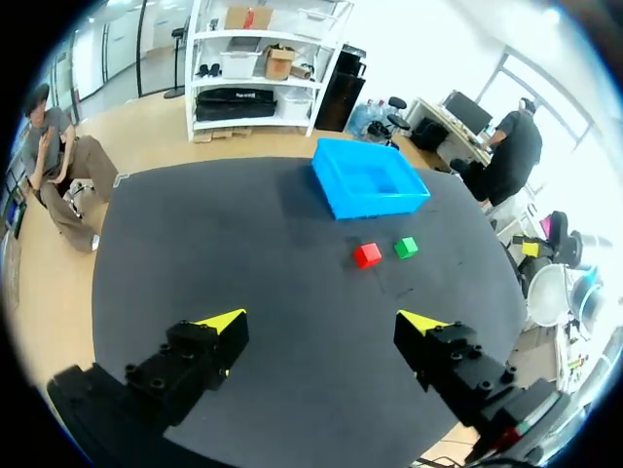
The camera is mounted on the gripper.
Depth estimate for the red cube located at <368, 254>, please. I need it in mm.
318

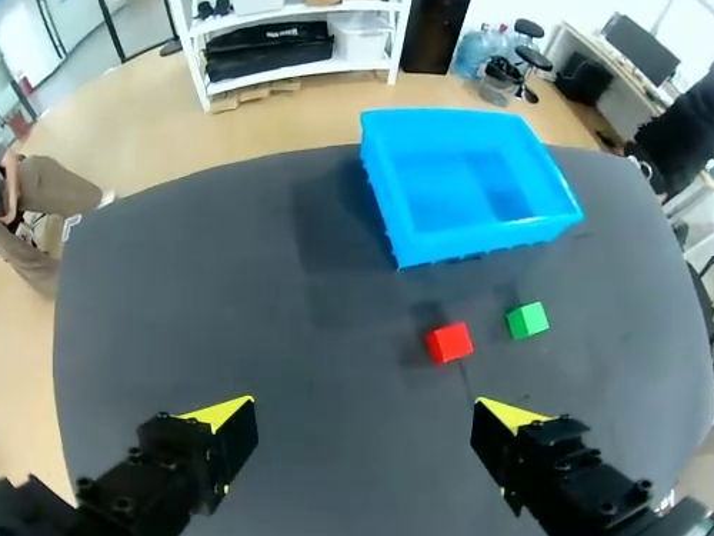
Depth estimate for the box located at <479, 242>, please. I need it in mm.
274

